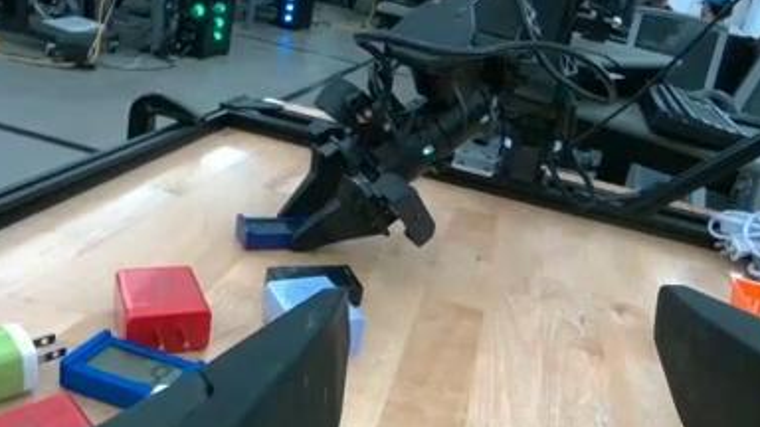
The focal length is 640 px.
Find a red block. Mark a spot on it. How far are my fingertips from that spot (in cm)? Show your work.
Where the fingertips would meet: pixel (500, 309), depth ~ 11.0 cm
Red block: pixel (161, 301), depth ~ 37.0 cm
Ahead = object depth - fingertip depth = 37.0 - 11.0 = 26.0 cm
Right of the fingertips ~ -17.2 cm
Down from the fingertips ~ 4.1 cm
Distance = sqrt(ahead**2 + right**2 + down**2) = sqrt(26.0**2 + (-17.2)**2 + 4.1**2) = 31.4 cm
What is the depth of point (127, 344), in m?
0.346
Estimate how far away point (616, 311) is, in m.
0.544
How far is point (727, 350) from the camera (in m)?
0.084
